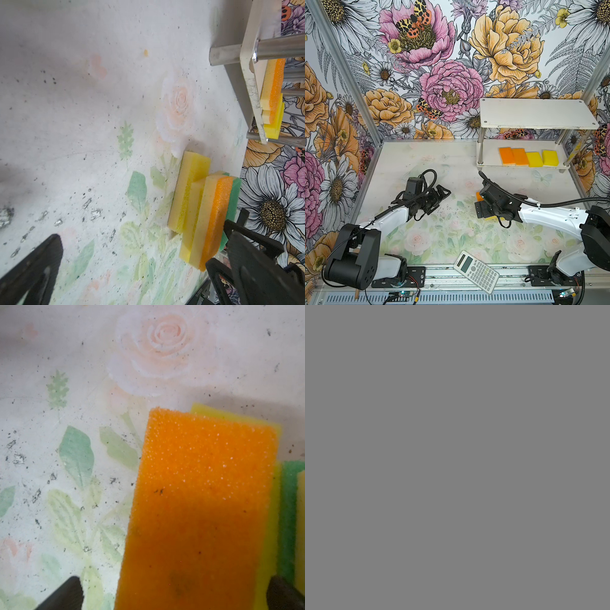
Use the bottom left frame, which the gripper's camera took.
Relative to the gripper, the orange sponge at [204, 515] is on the right.
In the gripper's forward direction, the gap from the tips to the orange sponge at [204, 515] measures 0.7 in.
